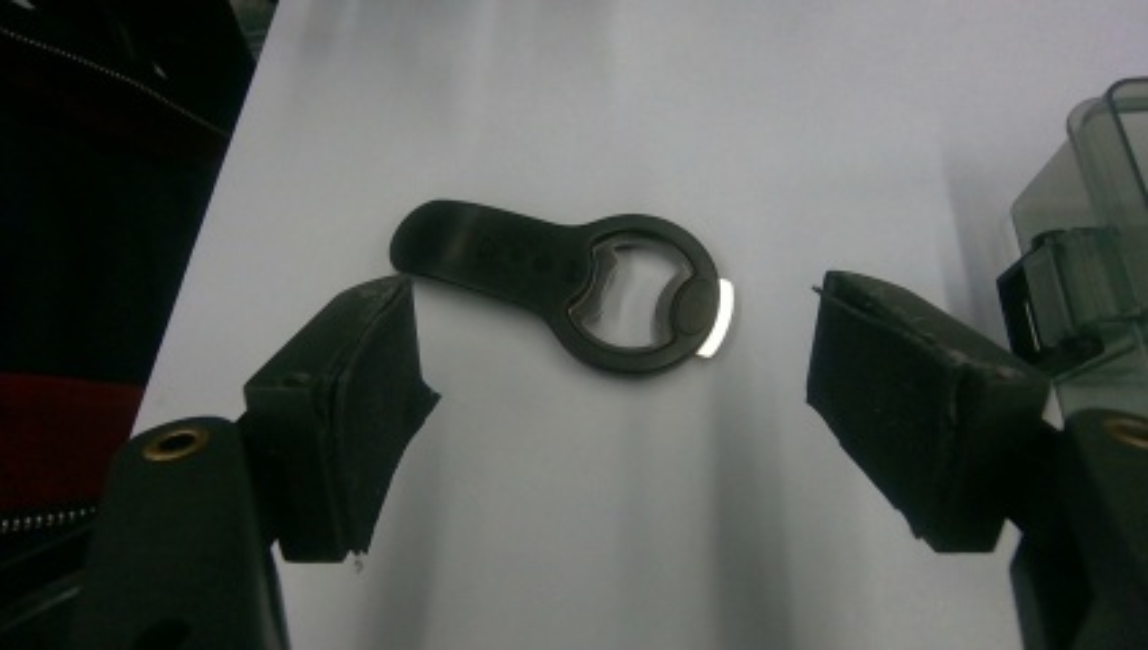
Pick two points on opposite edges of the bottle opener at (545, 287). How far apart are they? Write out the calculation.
Real size: about 7.8 cm
Edges: (431, 279), (715, 301)
Size in the image = sqrt((715 - 431)^2 + (301 - 279)^2) = 285 px
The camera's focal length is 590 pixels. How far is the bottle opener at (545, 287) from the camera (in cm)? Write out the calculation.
Distance = focal length * real size / size in the image = 590 * 7.8 / 285 = 16.1 cm
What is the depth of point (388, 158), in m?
0.198
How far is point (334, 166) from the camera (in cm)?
20.0
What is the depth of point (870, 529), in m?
0.131
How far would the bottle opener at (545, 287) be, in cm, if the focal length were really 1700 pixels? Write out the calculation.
Distance = focal length * real size / size in the image = 1700 * 7.8 / 285 = 46.5 cm
